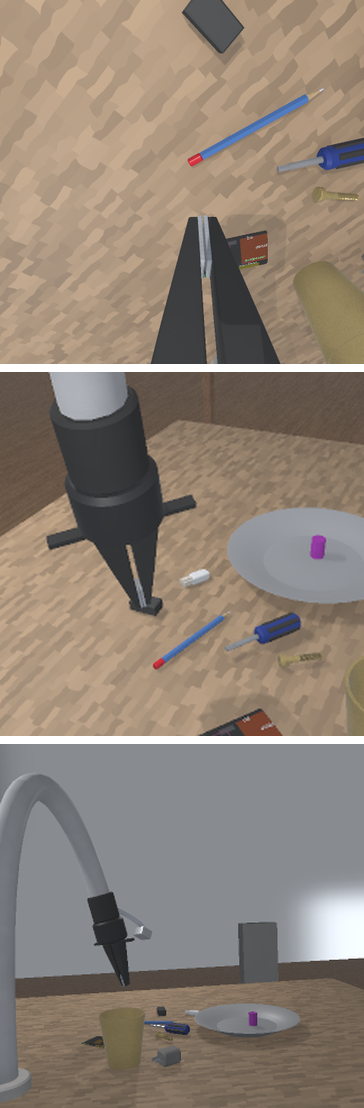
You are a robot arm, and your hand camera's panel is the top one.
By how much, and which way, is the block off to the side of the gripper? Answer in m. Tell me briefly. About 0.011 m to the right.
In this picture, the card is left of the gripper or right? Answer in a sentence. I'd say right.
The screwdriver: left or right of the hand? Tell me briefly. Going by the photo, right.
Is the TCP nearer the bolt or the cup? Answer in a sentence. The bolt is the closer one.
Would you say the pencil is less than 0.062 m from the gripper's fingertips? no
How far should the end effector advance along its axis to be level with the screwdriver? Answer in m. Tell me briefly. 0.088 m ahead.
